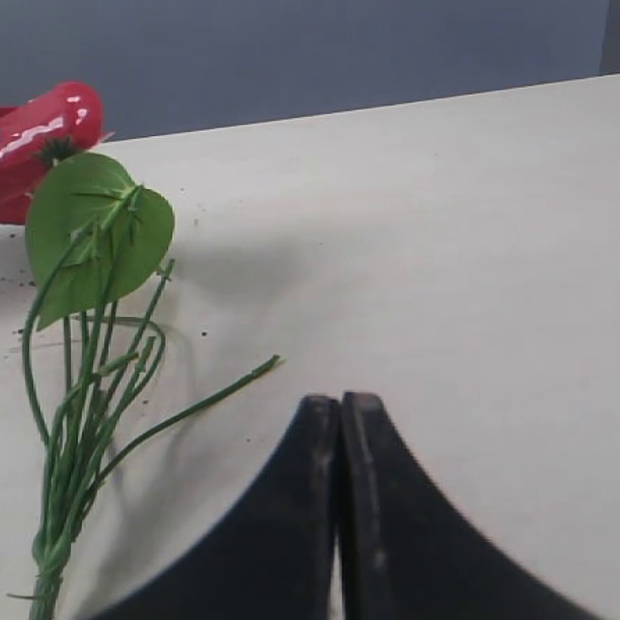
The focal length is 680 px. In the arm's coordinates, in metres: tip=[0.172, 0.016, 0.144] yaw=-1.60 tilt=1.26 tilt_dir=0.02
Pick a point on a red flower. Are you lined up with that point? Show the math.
Red flower: at (14, 143)
Spot straight below the gripper: below the image
Gap right in the image ≈ -0.208 m
Gap up in the image ≈ 0.296 m
Image right, in the arm's axes = (cos(yaw), sin(yaw)) = (cos(-1.60), sin(-1.60)) = (-0.029, -1.000)
Image up, in the arm's axes = (-sin(yaw), cos(yaw)) = (1.000, -0.029)
Move = gap right × image right + gap up × image up = -0.208 × (-0.029, -1.000) + 0.296 × (1.000, -0.029) = (0.302, 0.199) m
Goal = tip + move = (0.172, 0.016) + (0.302, 0.199) = (0.474, 0.215) m
Length of the move = √(0.302² + 0.199²) = 0.362 m
Lined up (within 0.02 m)? 0.362 ≥ 0.02, so no
